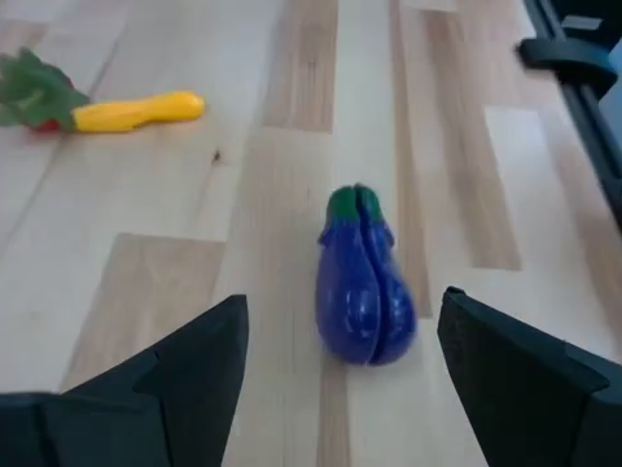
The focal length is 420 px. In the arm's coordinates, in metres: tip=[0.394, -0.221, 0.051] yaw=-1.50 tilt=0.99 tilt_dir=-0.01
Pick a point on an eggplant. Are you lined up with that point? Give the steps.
Eggplant: pixel (364, 291)
Going straight down, the gripper lands at: (313, 377)
Error right in the image ≈ 0.012 m
Error up in the image ≈ 0.018 m
Image right, in the arm's axes = (cos(yaw), sin(yaw)) = (cos(-1.50), sin(-1.50)) = (0.071, -0.997)
Image up, in the arm's axes = (-sin(yaw), cos(yaw)) = (0.997, 0.071)
Move = error right × image right + error up × image up = 0.012 × (0.071, -0.997) + 0.018 × (0.997, 0.071) = (0.019, -0.011) m
Target = tip + move = (0.394, -0.221) + (0.019, -0.011) = (0.413, -0.232) m
Distance to move = √(0.019² + (-0.011)²) = 0.022 m
Lined up (within 0.02 m)? 0.022 ≥ 0.02, so no
